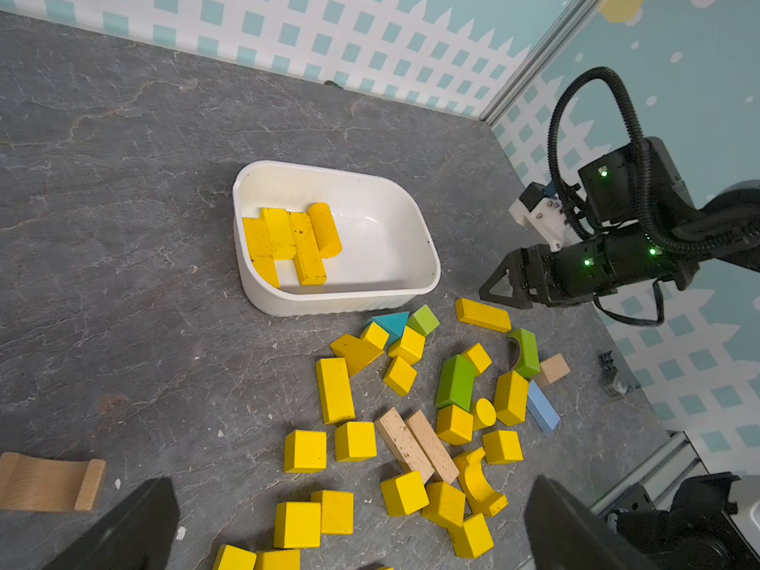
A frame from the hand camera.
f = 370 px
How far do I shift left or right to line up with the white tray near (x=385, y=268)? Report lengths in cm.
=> Right 5.3 cm.
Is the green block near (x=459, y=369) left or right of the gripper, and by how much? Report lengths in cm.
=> Right 13.7 cm.
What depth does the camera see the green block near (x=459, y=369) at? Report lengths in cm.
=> 45.0 cm.
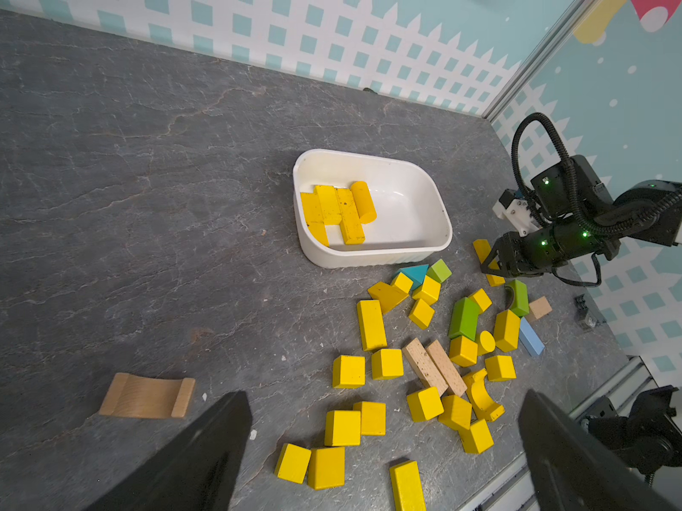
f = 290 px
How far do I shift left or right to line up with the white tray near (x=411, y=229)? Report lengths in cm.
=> Right 5.4 cm.
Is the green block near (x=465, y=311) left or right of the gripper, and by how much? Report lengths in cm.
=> Right 13.1 cm.
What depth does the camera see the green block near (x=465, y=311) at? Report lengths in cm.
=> 44.5 cm.
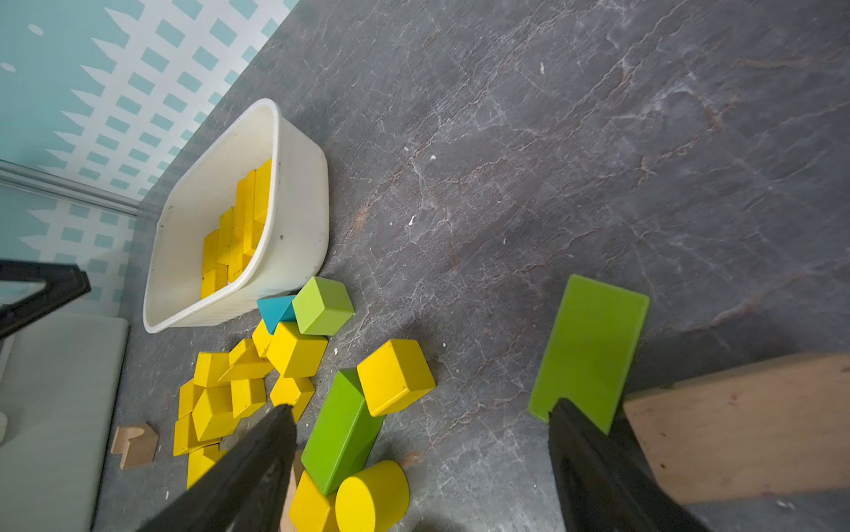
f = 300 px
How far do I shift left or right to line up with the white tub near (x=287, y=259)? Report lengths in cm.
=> Left 10.1 cm.
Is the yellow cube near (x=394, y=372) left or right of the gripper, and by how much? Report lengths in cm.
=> Left 1.4 cm.
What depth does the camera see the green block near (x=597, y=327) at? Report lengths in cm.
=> 11.7 cm.
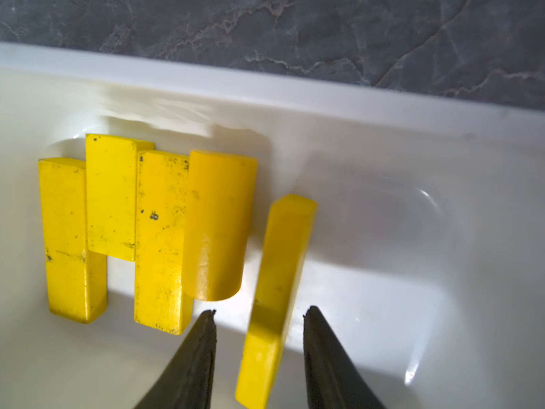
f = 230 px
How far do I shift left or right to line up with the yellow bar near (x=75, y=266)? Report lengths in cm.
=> Left 10.5 cm.
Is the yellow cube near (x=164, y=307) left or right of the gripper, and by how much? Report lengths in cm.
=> Left 5.1 cm.
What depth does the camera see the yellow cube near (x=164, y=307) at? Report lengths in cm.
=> 12.3 cm.
